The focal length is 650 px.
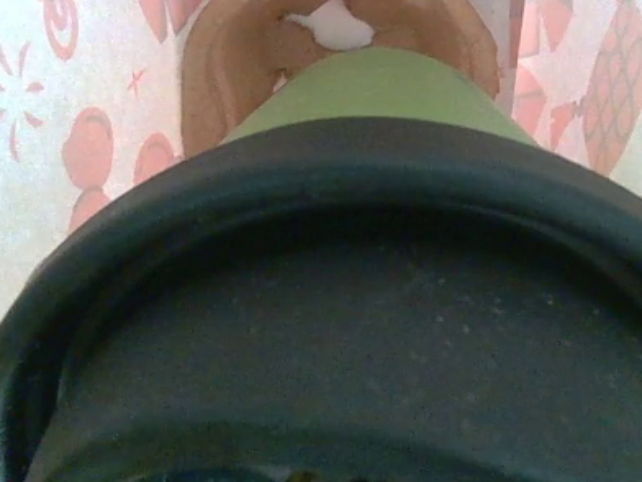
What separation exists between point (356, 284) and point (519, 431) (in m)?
0.02

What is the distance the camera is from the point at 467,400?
0.05m

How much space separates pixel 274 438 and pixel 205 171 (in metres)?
0.03

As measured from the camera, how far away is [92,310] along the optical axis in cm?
6.7

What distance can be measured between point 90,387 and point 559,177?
4.7 centimetres

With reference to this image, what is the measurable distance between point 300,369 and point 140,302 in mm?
22

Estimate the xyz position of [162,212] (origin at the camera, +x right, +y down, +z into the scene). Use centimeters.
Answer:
(-1.4, -0.3, 6.0)

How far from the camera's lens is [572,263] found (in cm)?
6.1

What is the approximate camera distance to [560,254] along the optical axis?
61 mm

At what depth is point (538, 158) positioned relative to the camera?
0.06 m

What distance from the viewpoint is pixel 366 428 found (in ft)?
0.15

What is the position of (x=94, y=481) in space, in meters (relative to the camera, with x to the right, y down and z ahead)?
(-0.019, 0.020, 0.055)

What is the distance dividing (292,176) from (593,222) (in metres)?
0.03

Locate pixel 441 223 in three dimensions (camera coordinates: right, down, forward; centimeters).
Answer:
(1.1, -0.2, 6.0)

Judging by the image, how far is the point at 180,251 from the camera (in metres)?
0.06

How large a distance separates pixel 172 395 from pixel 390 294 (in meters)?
0.02

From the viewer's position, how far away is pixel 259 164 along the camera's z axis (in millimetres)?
58

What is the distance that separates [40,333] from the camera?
0.07 m
